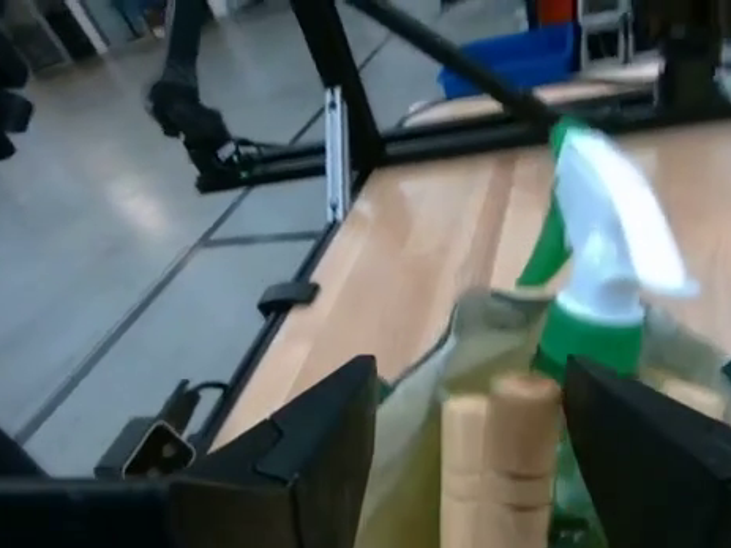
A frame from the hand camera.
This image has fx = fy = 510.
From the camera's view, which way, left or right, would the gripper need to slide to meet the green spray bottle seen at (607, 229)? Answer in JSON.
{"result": "right"}
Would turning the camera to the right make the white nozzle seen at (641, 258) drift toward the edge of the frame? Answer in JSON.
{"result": "no"}
